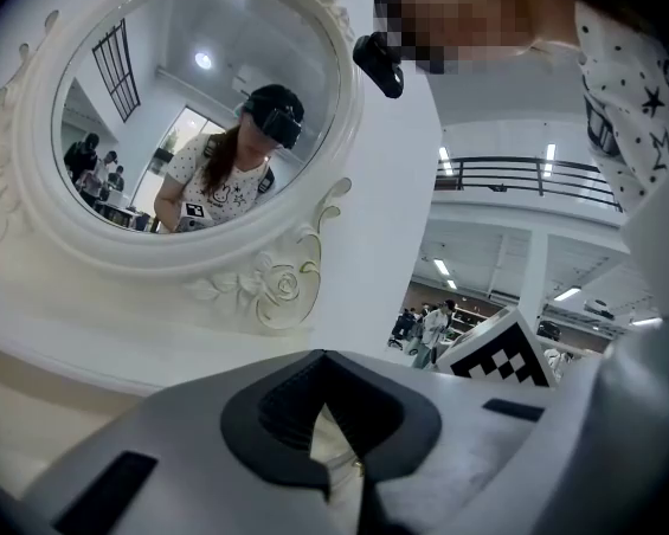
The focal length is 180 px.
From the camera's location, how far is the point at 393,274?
626 millimetres

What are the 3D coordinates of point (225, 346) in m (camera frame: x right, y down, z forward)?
(-0.166, 0.122, 0.236)

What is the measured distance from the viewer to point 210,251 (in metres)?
0.189

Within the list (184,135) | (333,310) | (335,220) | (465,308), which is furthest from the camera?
(465,308)

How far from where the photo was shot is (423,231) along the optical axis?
2.638ft

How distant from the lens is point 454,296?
5703 millimetres

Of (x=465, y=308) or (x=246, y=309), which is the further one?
(x=465, y=308)

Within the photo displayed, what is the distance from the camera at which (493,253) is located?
2.950 m

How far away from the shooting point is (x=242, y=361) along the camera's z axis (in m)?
0.260

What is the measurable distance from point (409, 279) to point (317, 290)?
59.3cm

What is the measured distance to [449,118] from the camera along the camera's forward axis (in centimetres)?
306.7

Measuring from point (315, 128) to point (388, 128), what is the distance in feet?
0.878

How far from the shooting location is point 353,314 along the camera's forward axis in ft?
1.574

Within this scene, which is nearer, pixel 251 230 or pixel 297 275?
pixel 251 230

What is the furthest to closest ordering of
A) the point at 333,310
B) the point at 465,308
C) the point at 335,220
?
the point at 465,308 → the point at 333,310 → the point at 335,220

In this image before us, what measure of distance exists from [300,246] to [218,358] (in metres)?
0.221

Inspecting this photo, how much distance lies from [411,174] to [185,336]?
0.753 metres

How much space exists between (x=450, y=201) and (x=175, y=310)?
3.138 metres

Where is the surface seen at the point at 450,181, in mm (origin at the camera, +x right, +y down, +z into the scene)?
(2057, -1501, 2678)

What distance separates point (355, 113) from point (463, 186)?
11.006 ft

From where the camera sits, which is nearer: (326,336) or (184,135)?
(184,135)

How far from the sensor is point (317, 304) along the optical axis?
1.191ft

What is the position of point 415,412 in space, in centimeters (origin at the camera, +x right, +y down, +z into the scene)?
(2.6, 4.6, 4.6)
